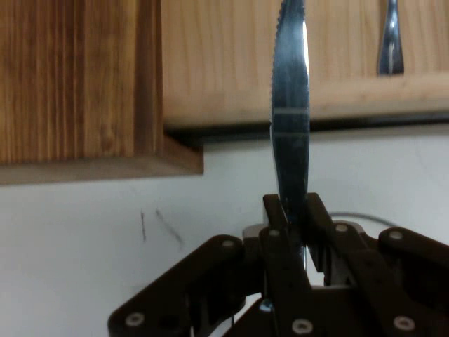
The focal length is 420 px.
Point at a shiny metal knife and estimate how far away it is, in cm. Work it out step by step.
Location: (290, 129)
Endpoints: (271, 113), (309, 113)
Size in pixels = 309 - 271 = 38 px
Real size ~ 1.5 cm
Depth = focal length * real size / size in pixels = 420 * 1.5 / 38 = 16.6 cm
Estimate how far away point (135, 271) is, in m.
0.405
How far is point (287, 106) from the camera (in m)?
0.168
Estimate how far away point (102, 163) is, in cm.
29.6
